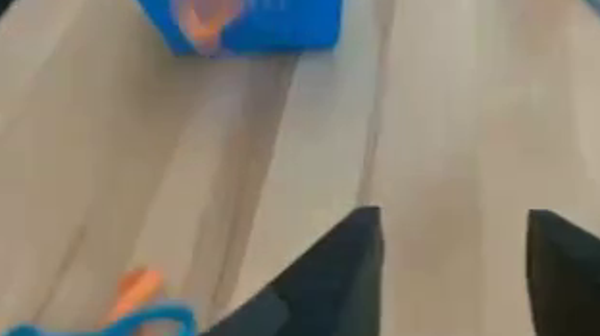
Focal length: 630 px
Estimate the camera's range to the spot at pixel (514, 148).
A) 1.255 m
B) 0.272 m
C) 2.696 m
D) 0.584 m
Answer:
B
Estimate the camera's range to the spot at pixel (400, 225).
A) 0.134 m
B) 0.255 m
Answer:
B
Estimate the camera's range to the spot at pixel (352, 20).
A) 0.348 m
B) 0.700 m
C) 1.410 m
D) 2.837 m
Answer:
A
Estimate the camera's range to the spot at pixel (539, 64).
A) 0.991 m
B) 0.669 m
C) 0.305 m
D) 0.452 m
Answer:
C
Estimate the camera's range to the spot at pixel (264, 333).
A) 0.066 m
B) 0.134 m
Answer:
A
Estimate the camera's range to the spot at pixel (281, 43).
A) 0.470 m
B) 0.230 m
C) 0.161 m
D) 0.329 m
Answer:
D
